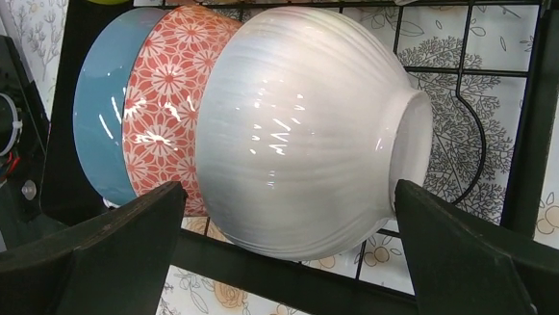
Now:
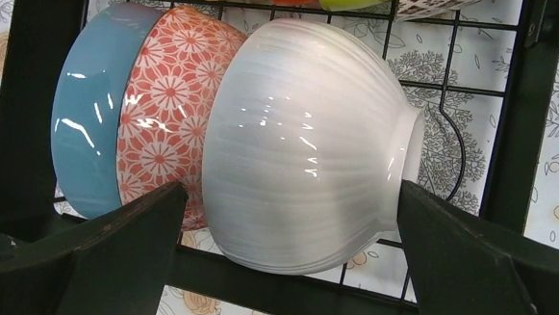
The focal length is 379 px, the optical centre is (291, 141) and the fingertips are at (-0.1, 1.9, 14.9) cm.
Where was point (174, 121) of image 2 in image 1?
[172, 105]
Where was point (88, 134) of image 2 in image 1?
[104, 121]
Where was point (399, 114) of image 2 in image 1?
[392, 95]
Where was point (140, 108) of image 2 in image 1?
[142, 94]
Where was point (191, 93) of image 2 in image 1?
[188, 79]
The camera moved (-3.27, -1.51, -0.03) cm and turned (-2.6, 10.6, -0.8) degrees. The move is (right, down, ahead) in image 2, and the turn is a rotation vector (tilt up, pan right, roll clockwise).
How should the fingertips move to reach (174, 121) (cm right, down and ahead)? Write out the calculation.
In image 1: (172, 105)
Lens distortion: small
Corrected for the turn = (172, 105) rotated by (2.6, -10.6, 0.8) degrees = (89, 82)
Parallax in x = 89 − 174 = -85 px
Pixels from centre = 89 − 291 = -202 px
Depth = (focal length × move right − pixels from centre × move ahead) ÷ parallax = (379 × (-3.27) − (-202) × (-0.03)) ÷ (-85) = (-1239.33 − 6.06) ÷ (-85) = -1245.39 ÷ (-85) = 14.7 cm
Right of the camera = (x − centre x) × depth ÷ focal length = (174 − 291) × 14.7 ÷ 379 = -4.5 cm
Down from the camera = (y − centre y) × depth ÷ focal length = (121 − 141) × 14.7 ÷ 379 = -0.8 cm
From the fingertips = (right, down, depth) − fingertips = (-4.5, -0.8, 14.7) − (-0.1, 1.9, 14.9) = (-4.4, -2.7, -0.2) cm
Between the fingers? no
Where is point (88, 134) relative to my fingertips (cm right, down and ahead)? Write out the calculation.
In image 1: (104, 121)
Lens distortion: small
Corrected for the turn = (104, 121) rotated by (2.6, -10.6, 0.8) degrees = (6, 97)
Parallax in x = 6 − 88 = -82 px
Pixels from centre = 6 − 291 = -285 px
Depth = (focal length × move right − pixels from centre × move ahead) ÷ parallax = (379 × (-3.27) − (-285) × (-0.03)) ÷ (-82) = (-1239.33 − 8.55) ÷ (-82) = -1247.88 ÷ (-82) = 15.2 cm
Right of the camera ≈ -8.3 cm
Down from the camera ≈ -0.3 cm
From the fingertips = (right, down, depth) − fingertips = (-8.3, -0.3, 15.2) − (-0.1, 1.9, 14.9) = (-8.2, -2.2, 0.3) cm
Between the fingers? no
